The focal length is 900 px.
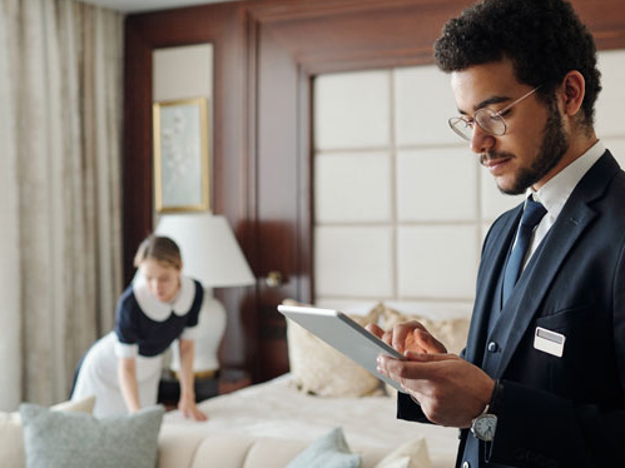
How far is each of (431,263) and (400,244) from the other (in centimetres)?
20

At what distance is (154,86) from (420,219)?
1.84 meters

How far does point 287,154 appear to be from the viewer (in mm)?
4994

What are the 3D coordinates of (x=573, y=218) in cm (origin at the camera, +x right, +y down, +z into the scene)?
(35, -2, 120)

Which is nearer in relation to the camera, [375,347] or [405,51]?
[375,347]

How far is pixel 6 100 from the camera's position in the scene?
4.71 metres

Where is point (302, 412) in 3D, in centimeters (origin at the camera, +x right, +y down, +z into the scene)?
(-4, 76, 387)

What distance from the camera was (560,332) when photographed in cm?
114

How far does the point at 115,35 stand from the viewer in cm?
544

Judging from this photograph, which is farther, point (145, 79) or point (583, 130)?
point (145, 79)

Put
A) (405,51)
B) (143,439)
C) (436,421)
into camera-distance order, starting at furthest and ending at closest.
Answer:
(405,51), (143,439), (436,421)

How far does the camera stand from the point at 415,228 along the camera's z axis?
15.3 ft

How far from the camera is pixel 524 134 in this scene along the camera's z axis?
48.8 inches

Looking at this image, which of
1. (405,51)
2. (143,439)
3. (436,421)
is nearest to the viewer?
(436,421)

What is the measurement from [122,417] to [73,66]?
8.83 ft

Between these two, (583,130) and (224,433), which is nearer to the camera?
(583,130)

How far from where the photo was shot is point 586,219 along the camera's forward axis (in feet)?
3.87

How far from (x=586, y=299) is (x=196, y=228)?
12.1 feet

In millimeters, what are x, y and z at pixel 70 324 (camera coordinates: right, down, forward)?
(-1338, 504, 5096)

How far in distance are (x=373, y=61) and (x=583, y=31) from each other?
352cm

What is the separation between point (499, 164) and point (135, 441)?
6.55ft

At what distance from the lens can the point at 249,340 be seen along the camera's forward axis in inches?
201

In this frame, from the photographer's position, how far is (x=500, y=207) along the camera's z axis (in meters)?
4.43
